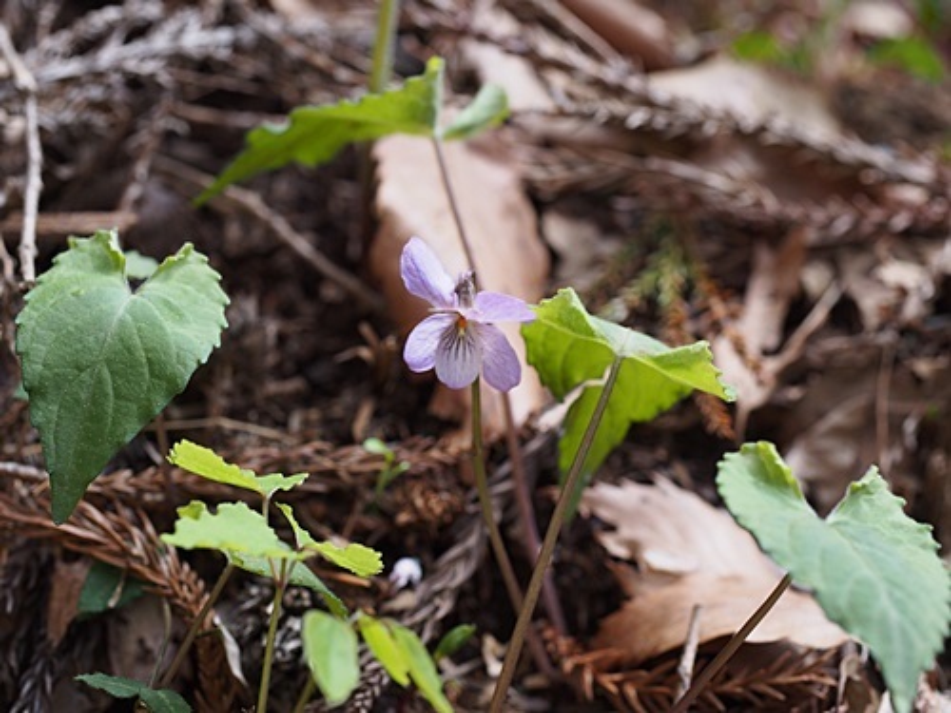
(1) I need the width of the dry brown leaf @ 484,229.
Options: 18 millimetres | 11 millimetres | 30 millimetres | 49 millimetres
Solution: 30 millimetres
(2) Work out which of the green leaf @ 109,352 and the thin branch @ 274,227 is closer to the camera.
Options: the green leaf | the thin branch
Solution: the green leaf
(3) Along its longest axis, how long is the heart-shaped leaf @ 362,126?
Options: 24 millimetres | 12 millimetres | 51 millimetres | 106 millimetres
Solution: 51 millimetres
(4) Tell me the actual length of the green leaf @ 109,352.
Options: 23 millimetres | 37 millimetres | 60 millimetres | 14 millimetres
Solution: 37 millimetres
